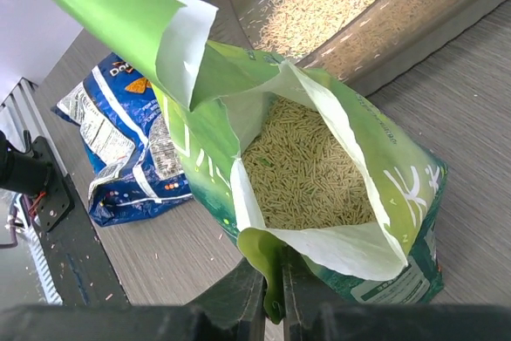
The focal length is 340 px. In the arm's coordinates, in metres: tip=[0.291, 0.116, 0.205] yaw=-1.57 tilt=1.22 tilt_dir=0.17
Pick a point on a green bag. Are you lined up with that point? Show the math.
Green bag: at (398, 260)
Where the gripper would land if it went straight down: (363, 284)
Gap right in the picture: about 0.052 m
Gap up in the picture: about -0.008 m (measured in the arm's xy plane; from this camera angle, the point appears above the landing spot)
Picture right, in the arm's axes = (cos(yaw), sin(yaw)) = (cos(-1.57), sin(-1.57)) = (0.001, -1.000)
Picture up, in the arm's axes = (-sin(yaw), cos(yaw)) = (1.000, 0.001)
Move = gap right * picture right + gap up * picture up = 0.052 * (0.001, -1.000) + (-0.008) * (1.000, 0.001) = (-0.008, -0.052) m
Target = tip + move = (0.291, 0.116) + (-0.008, -0.052) = (0.283, 0.064) m
Length of the move = sqrt((-0.008)^2 + (-0.052)^2) = 0.053 m
Lined up (within 0.02 m)? 0.053 >= 0.02, so no
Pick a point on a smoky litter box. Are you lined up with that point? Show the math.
Smoky litter box: at (367, 42)
Where the gripper would land if it went straight down: (363, 284)
Gap right in the picture: about 0.035 m
Gap up in the picture: about 0.189 m
Picture right, in the arm's axes = (cos(yaw), sin(yaw)) = (cos(-1.57), sin(-1.57)) = (0.001, -1.000)
Picture up, in the arm's axes = (-sin(yaw), cos(yaw)) = (1.000, 0.001)
Move = gap right * picture right + gap up * picture up = 0.035 * (0.001, -1.000) + 0.189 * (1.000, 0.001) = (0.189, -0.035) m
Target = tip + move = (0.291, 0.116) + (0.189, -0.035) = (0.480, 0.081) m
Length of the move = sqrt(0.189^2 + (-0.035)^2) = 0.192 m
Lined up (within 0.02 m)? 0.192 >= 0.02, so no
